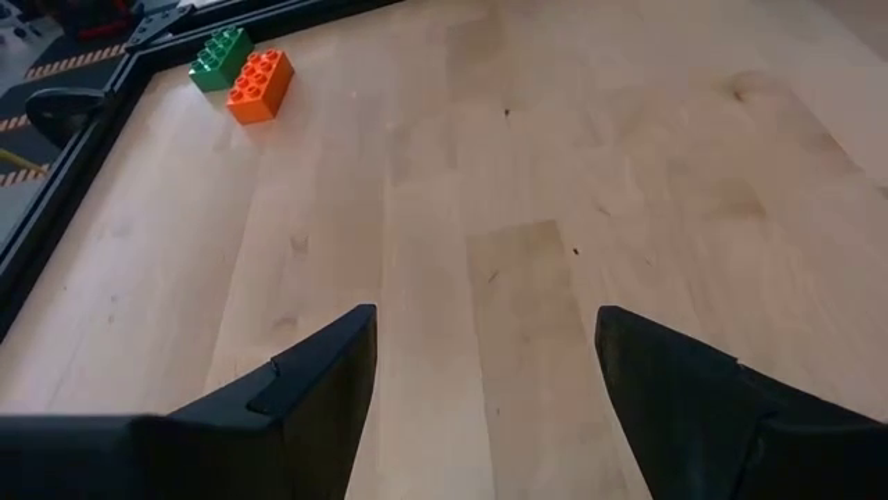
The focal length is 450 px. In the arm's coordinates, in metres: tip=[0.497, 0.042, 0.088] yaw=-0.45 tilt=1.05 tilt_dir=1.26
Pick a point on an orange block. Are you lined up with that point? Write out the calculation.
Orange block: pixel (257, 92)
Spot straight below the gripper: (527, 441)
Offset right in the image ≈ -0.171 m
Offset up in the image ≈ 0.255 m
Image right, in the arm's axes = (cos(yaw), sin(yaw)) = (cos(-0.45), sin(-0.45)) = (0.900, -0.435)
Image up, in the arm's axes = (-sin(yaw), cos(yaw)) = (0.435, 0.900)
Move = offset right × image right + offset up × image up = -0.171 × (0.900, -0.435) + 0.255 × (0.435, 0.900) = (-0.043, 0.304) m
Goal = tip + move = (0.497, 0.042) + (-0.043, 0.304) = (0.454, 0.346) m
Length of the move = √((-0.043)² + 0.304²) = 0.307 m
Lined up (within 0.02 m)? 0.307 ≥ 0.02, so no
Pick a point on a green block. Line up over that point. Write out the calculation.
Green block: pixel (214, 71)
Spot straight below the gripper: (527, 441)
Offset right in the image ≈ -0.228 m
Offset up in the image ≈ 0.309 m
Image right, in the arm's axes = (cos(yaw), sin(yaw)) = (cos(-0.45), sin(-0.45)) = (0.900, -0.435)
Image up, in the arm's axes = (-sin(yaw), cos(yaw)) = (0.435, 0.900)
Move = offset right × image right + offset up × image up = -0.228 × (0.900, -0.435) + 0.309 × (0.435, 0.900) = (-0.071, 0.377) m
Goal = tip + move = (0.497, 0.042) + (-0.071, 0.377) = (0.426, 0.419) m
Length of the move = √((-0.071)² + 0.377²) = 0.384 m
Already lined up (within 0.02 m)? 0.384 ≥ 0.02, so no
